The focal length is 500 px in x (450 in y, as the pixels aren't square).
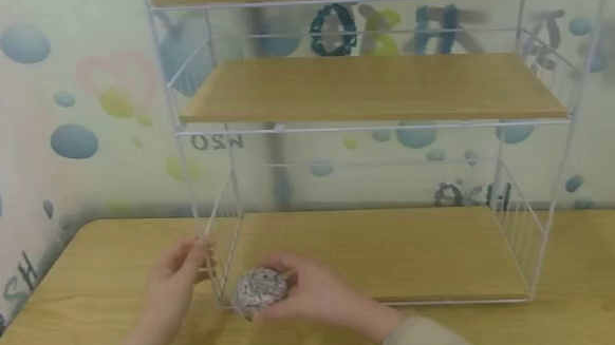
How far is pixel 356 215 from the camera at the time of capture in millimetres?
762

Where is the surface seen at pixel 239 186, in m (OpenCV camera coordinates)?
(-0.105, 0.023, 0.779)

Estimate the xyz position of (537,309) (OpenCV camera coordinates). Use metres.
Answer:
(0.282, 0.186, 0.626)

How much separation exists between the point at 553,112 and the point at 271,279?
0.350 m

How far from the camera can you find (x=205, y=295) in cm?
66.5

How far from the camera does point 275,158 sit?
76.7cm

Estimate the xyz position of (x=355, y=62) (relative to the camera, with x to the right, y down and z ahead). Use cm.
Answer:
(6.4, -16.3, 65.2)

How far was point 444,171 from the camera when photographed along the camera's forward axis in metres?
0.769

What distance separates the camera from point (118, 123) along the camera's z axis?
0.755 metres

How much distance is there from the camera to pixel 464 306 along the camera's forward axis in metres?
0.627

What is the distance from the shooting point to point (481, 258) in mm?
668

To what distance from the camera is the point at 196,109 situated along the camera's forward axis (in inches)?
20.25

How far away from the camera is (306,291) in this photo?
0.519 metres

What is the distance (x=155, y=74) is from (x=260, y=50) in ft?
0.550
